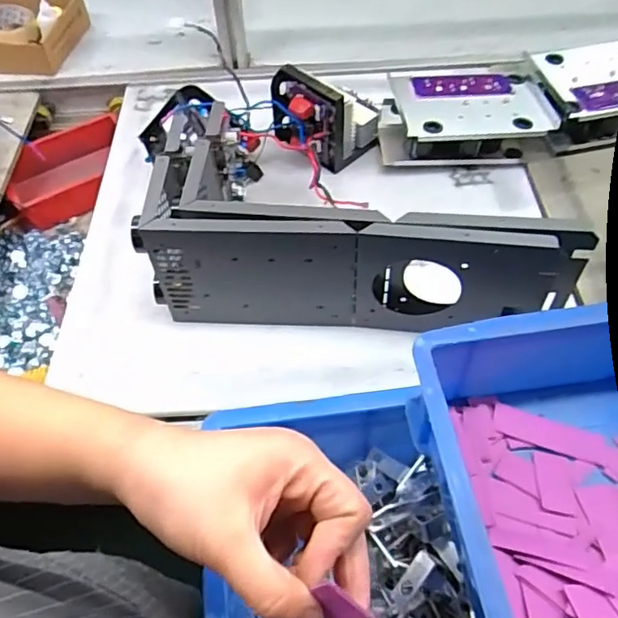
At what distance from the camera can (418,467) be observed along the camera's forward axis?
452 millimetres

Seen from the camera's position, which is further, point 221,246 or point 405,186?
point 405,186

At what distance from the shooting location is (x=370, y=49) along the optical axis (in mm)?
972

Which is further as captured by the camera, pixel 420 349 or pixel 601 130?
pixel 601 130

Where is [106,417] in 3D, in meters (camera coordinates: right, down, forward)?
(-0.097, 0.052, 0.274)

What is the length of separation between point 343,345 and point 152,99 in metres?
0.54

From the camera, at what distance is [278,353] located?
2.140 ft

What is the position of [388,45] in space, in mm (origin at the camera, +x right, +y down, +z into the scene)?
(134, -449, 976)

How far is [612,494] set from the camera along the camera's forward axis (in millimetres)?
378

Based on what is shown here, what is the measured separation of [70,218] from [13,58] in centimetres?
30.9

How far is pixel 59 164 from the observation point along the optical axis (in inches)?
36.62

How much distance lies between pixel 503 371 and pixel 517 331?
0.04 m

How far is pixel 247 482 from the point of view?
24.2 cm

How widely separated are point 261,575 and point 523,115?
2.305 ft

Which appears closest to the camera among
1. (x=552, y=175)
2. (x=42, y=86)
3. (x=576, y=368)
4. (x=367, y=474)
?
(x=576, y=368)

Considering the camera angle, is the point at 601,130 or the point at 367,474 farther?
the point at 601,130

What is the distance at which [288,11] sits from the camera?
3.380ft

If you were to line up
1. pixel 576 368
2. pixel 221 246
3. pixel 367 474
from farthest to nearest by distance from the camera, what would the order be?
pixel 221 246 → pixel 367 474 → pixel 576 368

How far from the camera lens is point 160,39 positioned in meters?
1.00

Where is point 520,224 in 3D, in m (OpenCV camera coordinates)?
(0.192, -0.077, 0.523)

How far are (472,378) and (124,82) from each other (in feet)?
2.63

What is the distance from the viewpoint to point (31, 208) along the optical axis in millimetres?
836

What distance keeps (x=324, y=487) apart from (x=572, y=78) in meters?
0.77
